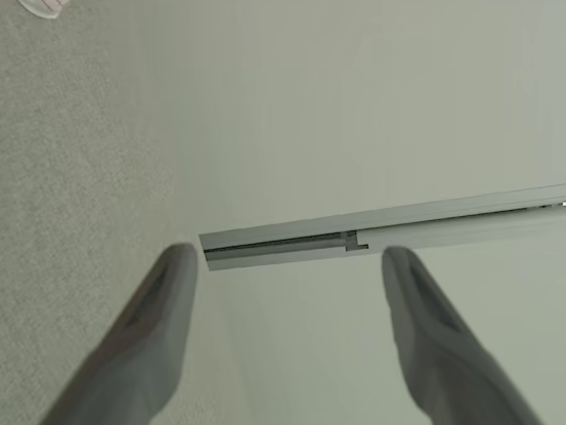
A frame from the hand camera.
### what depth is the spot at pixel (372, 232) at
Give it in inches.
The camera is 29.3 inches from the spot at pixel (372, 232).

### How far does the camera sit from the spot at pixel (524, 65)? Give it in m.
It's about 0.623 metres away.

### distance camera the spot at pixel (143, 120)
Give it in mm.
Roughly 357 millimetres.

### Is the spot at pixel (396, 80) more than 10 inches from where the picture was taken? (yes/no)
Yes.

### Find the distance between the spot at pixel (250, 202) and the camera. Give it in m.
About 0.746 metres.

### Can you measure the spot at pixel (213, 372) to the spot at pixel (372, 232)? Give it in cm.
The distance is about 39.8 centimetres.

